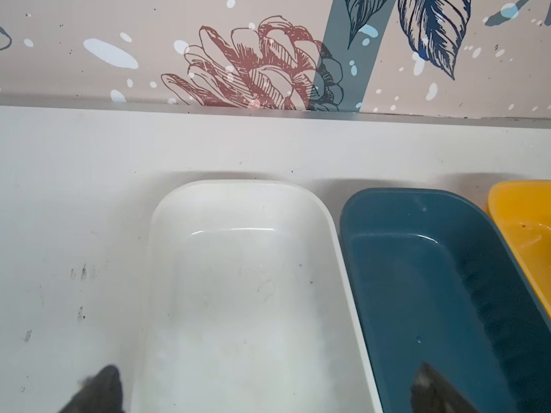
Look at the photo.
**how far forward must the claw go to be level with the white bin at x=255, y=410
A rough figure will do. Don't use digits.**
ten centimetres

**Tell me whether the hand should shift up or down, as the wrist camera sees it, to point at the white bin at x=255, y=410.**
down

